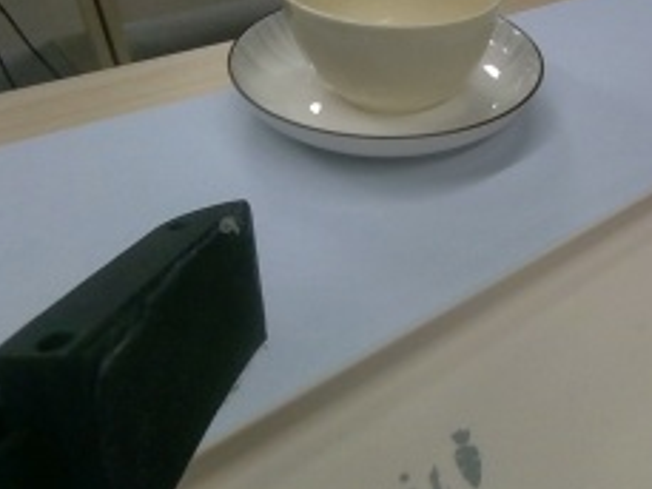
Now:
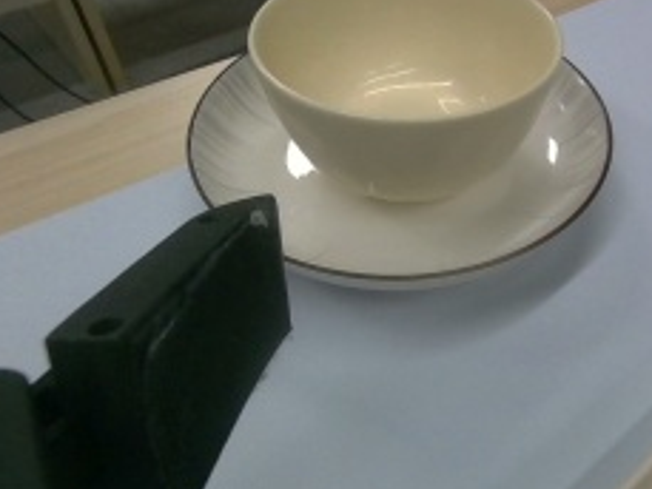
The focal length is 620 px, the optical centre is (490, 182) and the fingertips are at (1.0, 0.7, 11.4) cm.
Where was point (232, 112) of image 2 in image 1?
[260, 51]
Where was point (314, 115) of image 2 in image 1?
[324, 24]
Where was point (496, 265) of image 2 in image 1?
[452, 135]
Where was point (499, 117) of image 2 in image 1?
[451, 36]
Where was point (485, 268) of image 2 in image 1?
[439, 133]
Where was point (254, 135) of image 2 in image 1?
[276, 70]
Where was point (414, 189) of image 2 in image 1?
[393, 92]
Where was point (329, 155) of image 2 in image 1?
[334, 64]
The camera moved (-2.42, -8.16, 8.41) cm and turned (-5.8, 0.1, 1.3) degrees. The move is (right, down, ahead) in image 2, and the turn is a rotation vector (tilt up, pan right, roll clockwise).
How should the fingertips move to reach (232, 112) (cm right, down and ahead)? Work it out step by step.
Same point in image 1: (260, 51)
Lens distortion: small
Corrected for the turn = (260, 51) rotated by (5.8, -0.1, -1.3) degrees = (249, -11)
Disparity in y = -11 - 112 = -123 px
Pixels from centre = -11 - 182 = -193 px
Depth = (focal length · move down - pixels from centre · move ahead) / disparity = (620 · (-8.16) - (-193) · 8.41) / (-123) = (-5059.2 - (-1623.13)) / (-123) = -3436.07 / (-123) = 27.9 cm
Right of the camera = (x - centre x) · depth / focal length = (232 - 490) · 27.9 / 620 = -11.6 cm
Down from the camera = (y - centre y) · depth / focal length = (112 - 182) · 27.9 / 620 = -3.1 cm
Offset = (right, down, depth) - fingertips = (-11.6, -3.1, 27.9) - (1.0, 0.7, 11.4) = (-12.6, -3.8, 16.5) cm
Is that point where the fingertips would close? no
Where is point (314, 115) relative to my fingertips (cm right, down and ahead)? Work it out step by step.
Same point in image 1: (324, 24)
Lens distortion: small
Corrected for the turn = (324, 24) rotated by (5.8, -0.1, -1.3) degrees = (313, -41)
Disparity in y = -41 - 115 = -156 px
Pixels from centre = -41 - 182 = -223 px
Depth = (focal length · move down - pixels from centre · move ahead) / disparity = (620 · (-8.16) - (-223) · 8.41) / (-156) = (-5059.2 - (-1875.43)) / (-156) = -3183.77 / (-156) = 20.4 cm
Right of the camera = (x - centre x) · depth / focal length = (314 - 490) · 20.4 / 620 = -5.8 cm
Down from the camera = (y - centre y) · depth / focal length = (115 - 182) · 20.4 / 620 = -2.2 cm
Offset = (right, down, depth) - fingertips = (-5.8, -2.2, 20.4) - (1.0, 0.7, 11.4) = (-6.8, -2.9, 9.0) cm
Is that point where the fingertips would close? no
